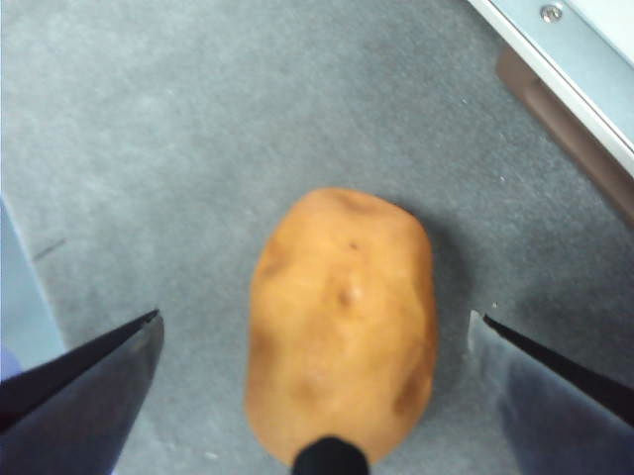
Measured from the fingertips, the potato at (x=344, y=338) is 0.010 meters away.
